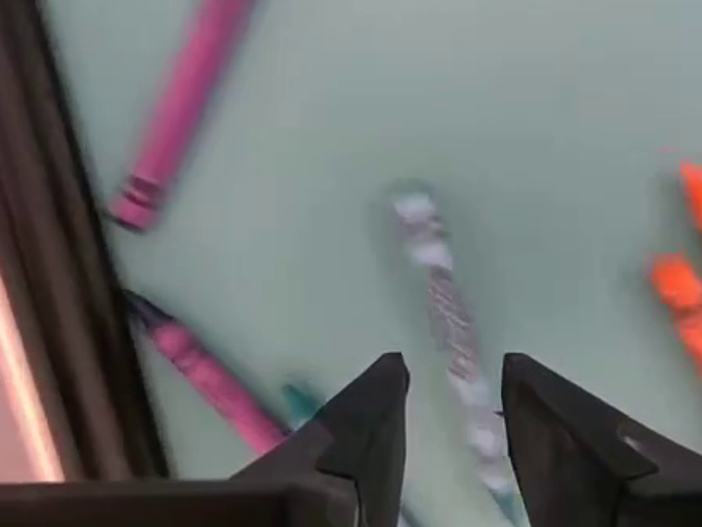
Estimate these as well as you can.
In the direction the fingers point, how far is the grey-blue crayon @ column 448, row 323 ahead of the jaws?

0.014 m

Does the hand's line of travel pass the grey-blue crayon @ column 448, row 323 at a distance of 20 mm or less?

yep

